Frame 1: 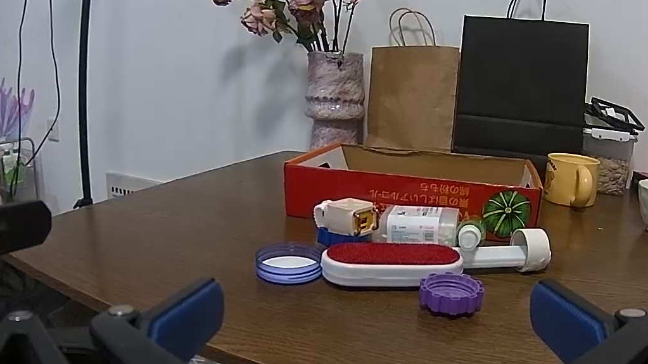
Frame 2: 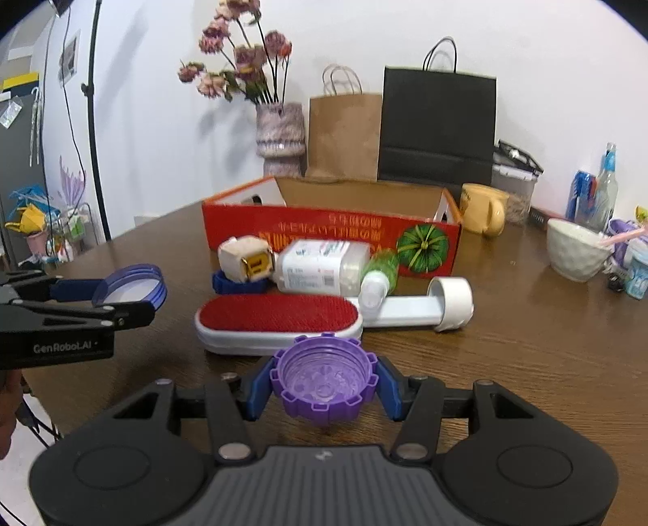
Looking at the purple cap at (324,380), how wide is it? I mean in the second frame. About 0.044 m.
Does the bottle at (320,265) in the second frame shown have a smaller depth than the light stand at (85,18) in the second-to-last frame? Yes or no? Yes.
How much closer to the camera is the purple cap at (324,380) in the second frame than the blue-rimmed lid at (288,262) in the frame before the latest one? 0.298 m.
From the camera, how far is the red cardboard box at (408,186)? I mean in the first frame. About 0.568 m.
